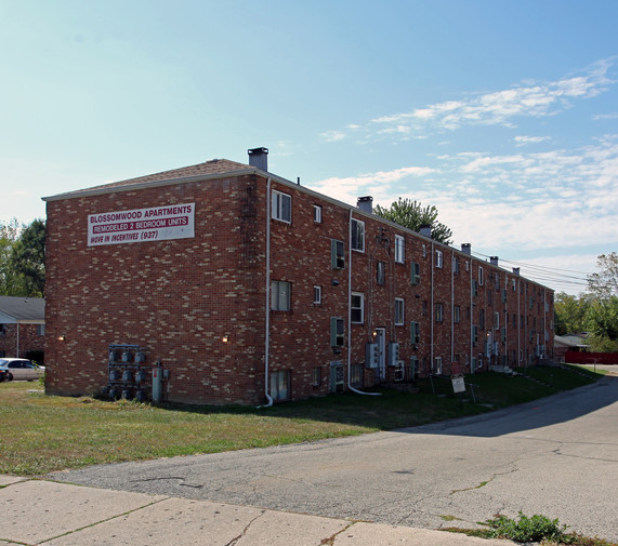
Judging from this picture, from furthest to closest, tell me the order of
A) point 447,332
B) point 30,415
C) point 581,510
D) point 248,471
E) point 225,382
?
point 447,332, point 225,382, point 30,415, point 248,471, point 581,510

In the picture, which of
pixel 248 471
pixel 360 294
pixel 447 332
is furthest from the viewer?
pixel 447 332

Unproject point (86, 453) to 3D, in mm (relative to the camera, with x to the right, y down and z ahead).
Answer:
(-3812, 3091, 10910)

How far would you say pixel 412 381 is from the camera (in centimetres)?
3204

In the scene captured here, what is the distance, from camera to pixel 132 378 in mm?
22189

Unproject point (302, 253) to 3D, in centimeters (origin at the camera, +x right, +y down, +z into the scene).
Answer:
(-24, -71, 2327)

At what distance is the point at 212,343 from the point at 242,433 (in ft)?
20.7

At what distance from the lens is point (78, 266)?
23.9m

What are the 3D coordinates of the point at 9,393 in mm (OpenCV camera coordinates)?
(-11901, 4770, 25292)

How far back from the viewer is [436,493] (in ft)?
28.1

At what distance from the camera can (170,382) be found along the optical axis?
21429 millimetres

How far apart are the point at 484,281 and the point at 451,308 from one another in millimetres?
8287

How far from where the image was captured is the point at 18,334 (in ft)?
154

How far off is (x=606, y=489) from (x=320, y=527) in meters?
4.84

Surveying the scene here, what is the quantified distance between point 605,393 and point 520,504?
3494cm

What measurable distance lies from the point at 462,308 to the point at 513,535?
35.5 meters

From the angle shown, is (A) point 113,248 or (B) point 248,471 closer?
(B) point 248,471

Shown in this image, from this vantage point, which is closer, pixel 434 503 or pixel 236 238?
pixel 434 503

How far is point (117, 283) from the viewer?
22934 mm

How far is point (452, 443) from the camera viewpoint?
14.6 meters

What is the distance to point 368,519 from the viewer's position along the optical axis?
711 cm

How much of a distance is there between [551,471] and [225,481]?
553 cm

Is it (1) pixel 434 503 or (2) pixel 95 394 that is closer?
(1) pixel 434 503
